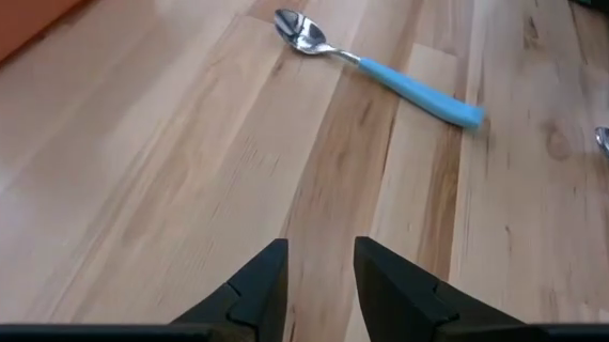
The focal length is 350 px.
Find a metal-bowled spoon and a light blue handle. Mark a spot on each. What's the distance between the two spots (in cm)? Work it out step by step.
Metal-bowled spoon: at (302, 34), depth ≈ 23.9 cm
Light blue handle: at (461, 114), depth ≈ 21.7 cm
Offset in the image plane ≈ 11.6 cm
Depth offset = 23.9 − 21.7 = 2.2 cm
Straight-line distance = √(offset in the image plane² + depth offset²) = √(11.6² + 2.2²) = 11.8 cm
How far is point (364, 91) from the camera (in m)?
0.231
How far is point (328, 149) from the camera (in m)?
0.203
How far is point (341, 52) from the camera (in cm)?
24.0
